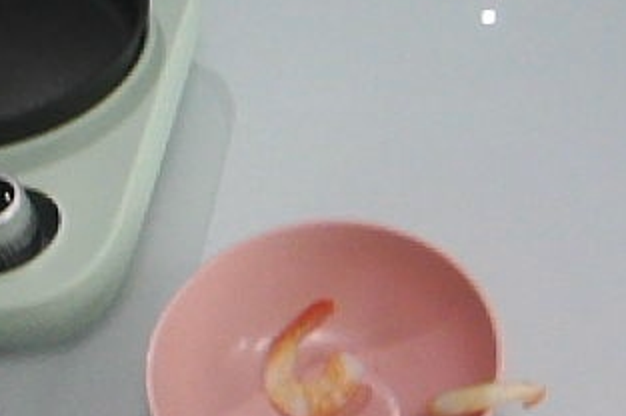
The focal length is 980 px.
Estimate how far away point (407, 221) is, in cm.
49.3
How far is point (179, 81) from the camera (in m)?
0.51
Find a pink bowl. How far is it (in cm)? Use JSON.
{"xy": [411, 317], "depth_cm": 42.5}
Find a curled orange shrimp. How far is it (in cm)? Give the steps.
Location: (465, 401)
Edges: (428, 406), (544, 389)
Apparent size = sqrt((544 - 428)^2 + (406 - 389)^2) = 117 px
Real size ≈ 4.4 cm
Distance = focal length * real size / apparent size = 980 * 4.4 / 117 = 36.9 cm
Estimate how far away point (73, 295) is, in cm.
40.3
